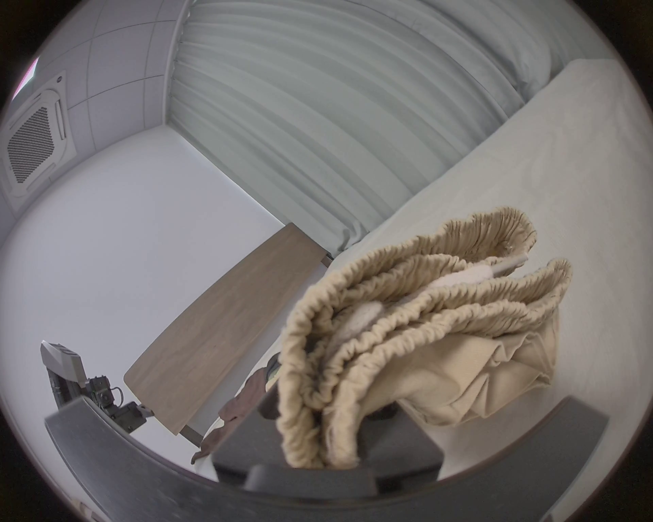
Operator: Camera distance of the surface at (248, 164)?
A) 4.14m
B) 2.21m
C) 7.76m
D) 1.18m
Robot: D) 1.18m
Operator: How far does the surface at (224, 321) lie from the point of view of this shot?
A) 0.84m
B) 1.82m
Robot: A) 0.84m
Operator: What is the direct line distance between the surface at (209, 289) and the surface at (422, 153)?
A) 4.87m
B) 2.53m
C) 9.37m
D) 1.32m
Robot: D) 1.32m
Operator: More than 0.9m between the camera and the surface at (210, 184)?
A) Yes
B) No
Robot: A) Yes
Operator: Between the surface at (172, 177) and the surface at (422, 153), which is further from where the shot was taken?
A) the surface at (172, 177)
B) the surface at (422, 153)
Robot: A) the surface at (172, 177)
